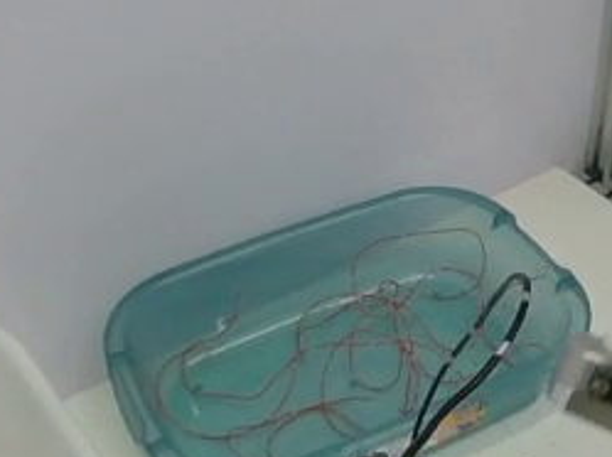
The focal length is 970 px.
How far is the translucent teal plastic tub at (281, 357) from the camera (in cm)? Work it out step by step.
Real span ≈ 37.0 cm
Opposite edges: (131, 430), (551, 262)
Span in the image = √((551 − 131)² + (430 − 262)²) = 452 px
Distance = focal length × real span ÷ span in the image = 970 × 37.0 ÷ 452 = 79.4 cm
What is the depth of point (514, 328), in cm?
83.2
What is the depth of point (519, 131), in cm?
98.0
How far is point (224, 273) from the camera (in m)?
0.830
